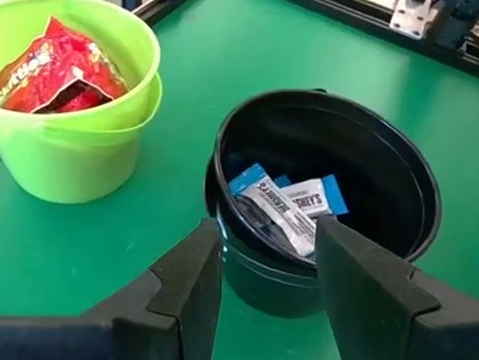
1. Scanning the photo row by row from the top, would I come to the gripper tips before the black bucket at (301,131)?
No
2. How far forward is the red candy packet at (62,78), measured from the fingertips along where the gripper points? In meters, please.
Approx. 0.179 meters
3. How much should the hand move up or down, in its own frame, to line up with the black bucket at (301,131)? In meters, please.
Down 0.024 meters
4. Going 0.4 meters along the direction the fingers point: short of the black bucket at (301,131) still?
No
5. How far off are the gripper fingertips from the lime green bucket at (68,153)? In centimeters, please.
Approx. 20.0 centimeters
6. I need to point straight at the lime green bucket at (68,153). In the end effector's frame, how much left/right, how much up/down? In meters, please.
Left 0.124 meters; down 0.024 meters
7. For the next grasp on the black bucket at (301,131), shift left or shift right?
Right
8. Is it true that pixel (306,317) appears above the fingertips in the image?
No
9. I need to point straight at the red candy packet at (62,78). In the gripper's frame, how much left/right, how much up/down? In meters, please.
Left 0.131 meters; up 0.022 meters
